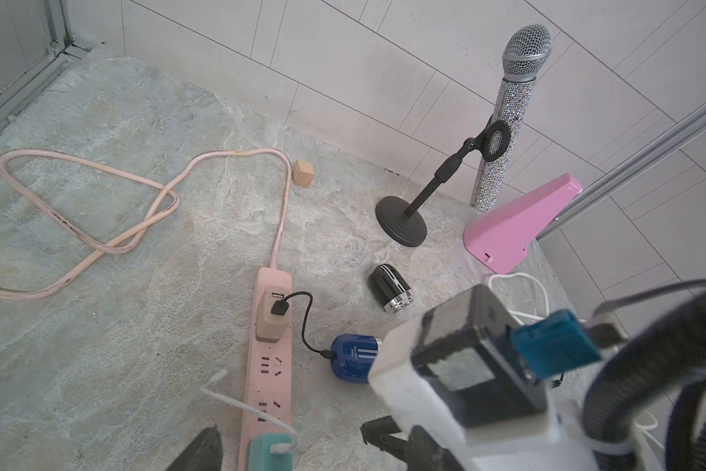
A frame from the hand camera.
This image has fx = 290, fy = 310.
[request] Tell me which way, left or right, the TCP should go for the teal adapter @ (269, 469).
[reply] left
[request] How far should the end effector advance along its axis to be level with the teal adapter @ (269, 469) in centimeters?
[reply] 7.5 cm
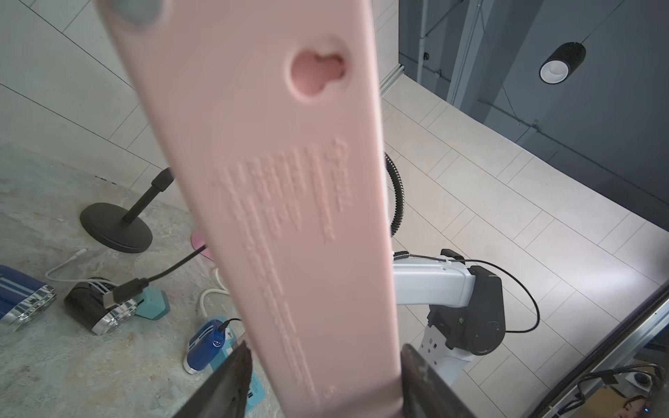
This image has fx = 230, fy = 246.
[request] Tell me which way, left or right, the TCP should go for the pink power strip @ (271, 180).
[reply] left
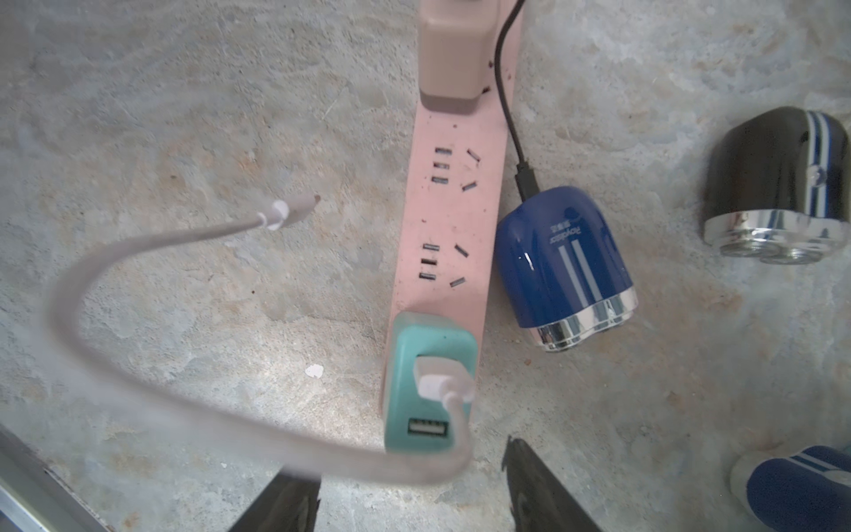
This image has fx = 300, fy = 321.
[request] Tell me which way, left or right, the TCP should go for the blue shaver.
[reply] right
